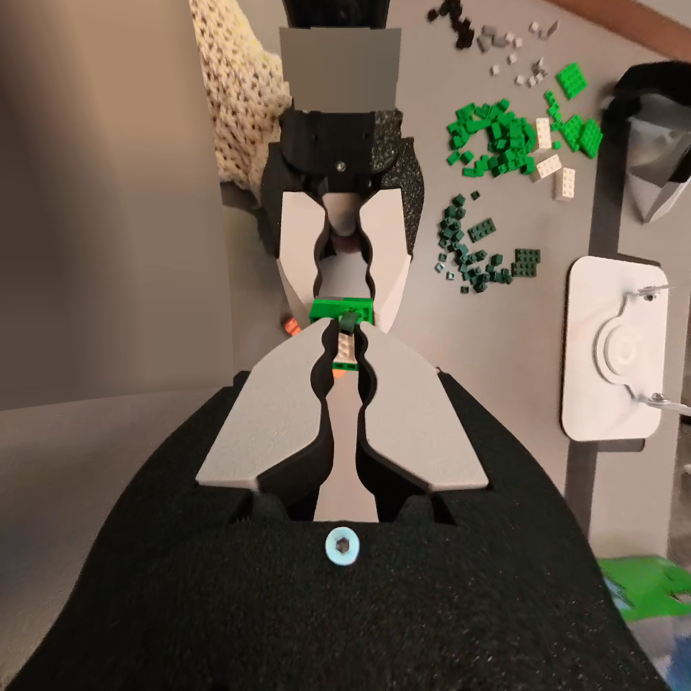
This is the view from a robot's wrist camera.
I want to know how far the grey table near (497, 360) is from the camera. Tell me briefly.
Looking through the camera, the grey table near (497, 360) is about 329 mm away.

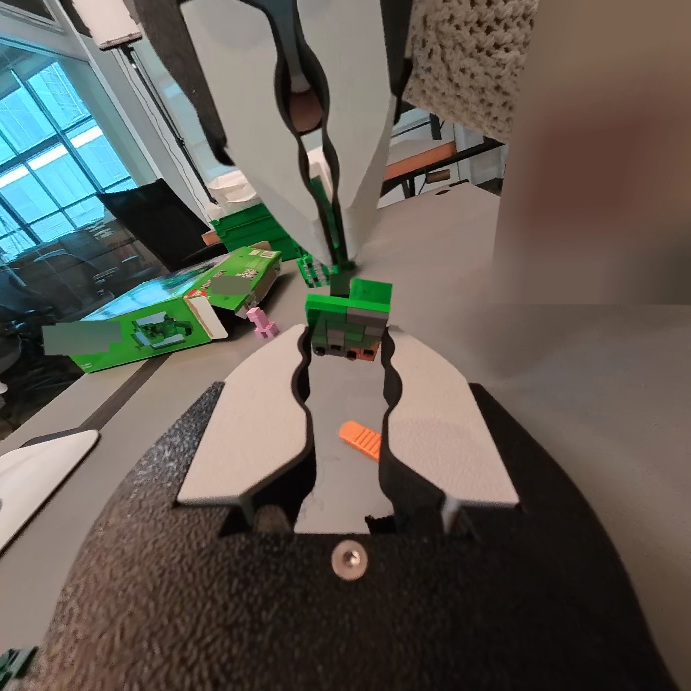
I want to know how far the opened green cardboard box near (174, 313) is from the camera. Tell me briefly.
Looking through the camera, the opened green cardboard box near (174, 313) is about 417 mm away.

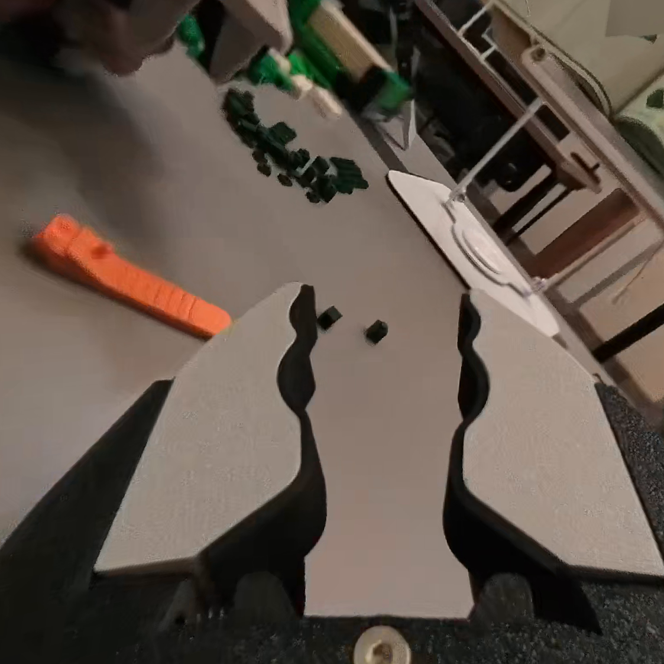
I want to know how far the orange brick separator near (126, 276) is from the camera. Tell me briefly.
Looking through the camera, the orange brick separator near (126, 276) is about 190 mm away.

